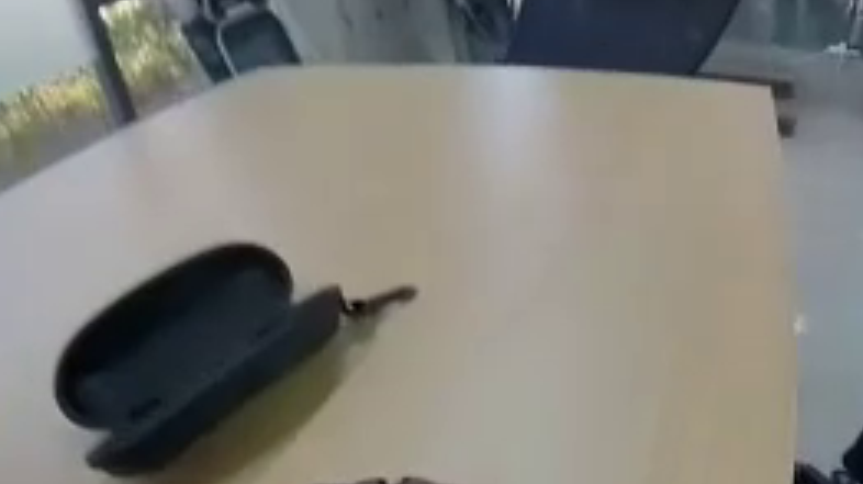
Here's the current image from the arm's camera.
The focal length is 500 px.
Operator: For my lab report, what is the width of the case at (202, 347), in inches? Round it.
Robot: The case at (202, 347): about 6 inches.
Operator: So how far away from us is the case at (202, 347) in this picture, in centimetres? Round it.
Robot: The depth is 30 centimetres.
